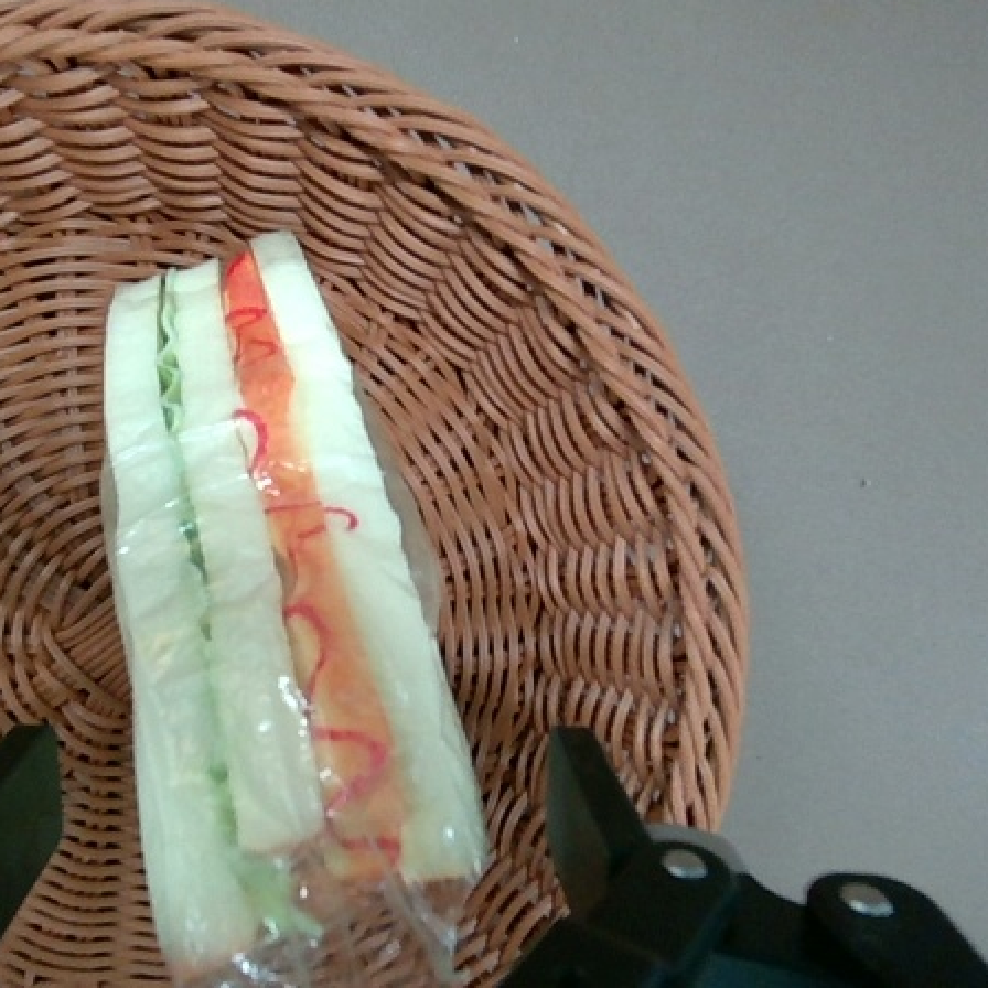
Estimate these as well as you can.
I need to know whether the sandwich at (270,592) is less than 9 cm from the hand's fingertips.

Yes.

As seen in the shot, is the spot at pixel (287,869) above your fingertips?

No.

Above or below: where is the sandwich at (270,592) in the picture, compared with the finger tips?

Above.

